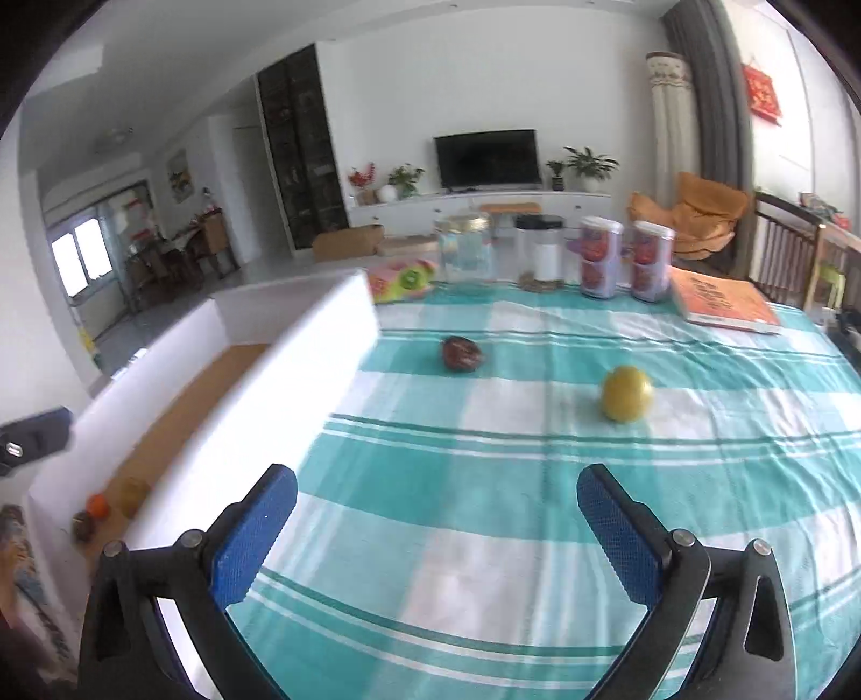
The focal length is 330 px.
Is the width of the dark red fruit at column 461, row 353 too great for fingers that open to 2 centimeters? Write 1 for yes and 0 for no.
1
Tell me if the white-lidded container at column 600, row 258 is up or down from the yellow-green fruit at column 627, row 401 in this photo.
up
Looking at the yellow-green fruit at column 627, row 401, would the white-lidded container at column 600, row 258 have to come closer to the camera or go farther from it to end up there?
closer
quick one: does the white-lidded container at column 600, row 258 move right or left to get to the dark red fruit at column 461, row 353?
left
